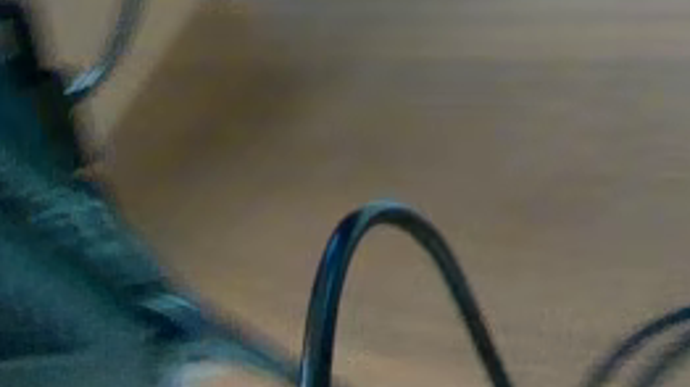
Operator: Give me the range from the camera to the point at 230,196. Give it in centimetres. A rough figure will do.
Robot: 83 centimetres.
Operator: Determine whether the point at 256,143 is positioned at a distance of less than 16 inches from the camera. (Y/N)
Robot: N.
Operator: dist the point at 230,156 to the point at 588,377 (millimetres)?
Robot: 462 millimetres.
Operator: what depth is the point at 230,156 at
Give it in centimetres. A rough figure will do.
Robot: 87 centimetres.
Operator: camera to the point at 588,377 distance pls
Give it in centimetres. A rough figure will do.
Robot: 52 centimetres.
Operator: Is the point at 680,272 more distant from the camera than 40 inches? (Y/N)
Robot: N.
